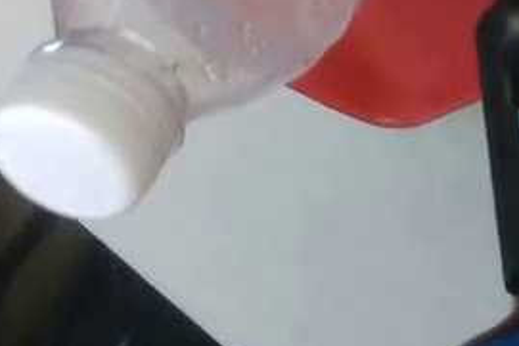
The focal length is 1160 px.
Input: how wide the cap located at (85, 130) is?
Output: Side to side, the width of the cap located at (85, 130) is about 3.1cm.
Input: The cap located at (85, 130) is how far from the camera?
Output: Measured from the camera, the cap located at (85, 130) is 21.3cm away.
